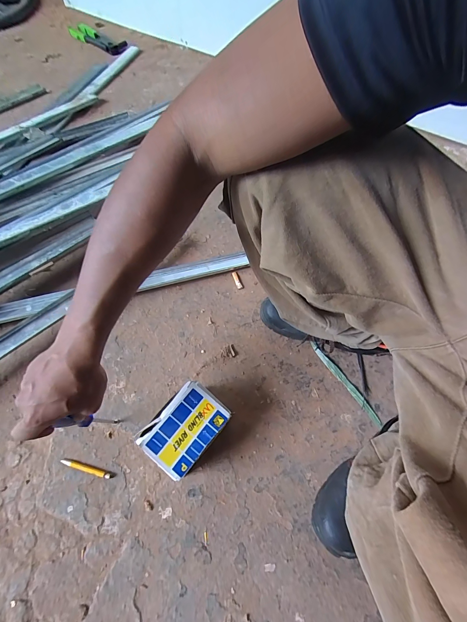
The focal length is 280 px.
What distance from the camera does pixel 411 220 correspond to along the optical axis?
26.0 cm

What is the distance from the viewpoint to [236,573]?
0.42 m

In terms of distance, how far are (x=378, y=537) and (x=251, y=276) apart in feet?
1.68

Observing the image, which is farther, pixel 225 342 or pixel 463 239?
pixel 225 342

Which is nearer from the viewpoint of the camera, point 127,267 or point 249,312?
point 127,267

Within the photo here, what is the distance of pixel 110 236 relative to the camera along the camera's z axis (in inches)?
10.12

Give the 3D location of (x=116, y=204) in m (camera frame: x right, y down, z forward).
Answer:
(-0.102, -0.094, 0.248)

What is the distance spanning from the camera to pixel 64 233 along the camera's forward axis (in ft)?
2.16

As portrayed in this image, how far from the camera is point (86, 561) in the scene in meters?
0.43

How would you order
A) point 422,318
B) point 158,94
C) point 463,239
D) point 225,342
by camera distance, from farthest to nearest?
point 158,94 > point 225,342 > point 422,318 > point 463,239

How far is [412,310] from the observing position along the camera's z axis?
28.9 centimetres

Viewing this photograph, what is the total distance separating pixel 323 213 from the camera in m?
0.24

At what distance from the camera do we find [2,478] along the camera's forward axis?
47.5 centimetres

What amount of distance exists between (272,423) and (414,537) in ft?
1.29

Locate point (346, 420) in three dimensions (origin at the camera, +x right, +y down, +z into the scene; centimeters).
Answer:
(21.1, 20.4, 52.6)

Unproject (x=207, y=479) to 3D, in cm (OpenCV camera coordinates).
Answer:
(-4.4, 28.4, 47.7)

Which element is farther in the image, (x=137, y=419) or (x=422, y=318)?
(x=137, y=419)

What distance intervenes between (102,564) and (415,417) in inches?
19.27

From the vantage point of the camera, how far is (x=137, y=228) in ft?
0.82

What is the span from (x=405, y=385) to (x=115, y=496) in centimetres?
46.7

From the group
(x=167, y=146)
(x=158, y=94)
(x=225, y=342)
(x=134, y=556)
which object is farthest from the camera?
(x=158, y=94)

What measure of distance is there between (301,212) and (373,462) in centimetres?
29.9

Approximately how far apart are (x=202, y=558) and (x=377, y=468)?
1.012 ft
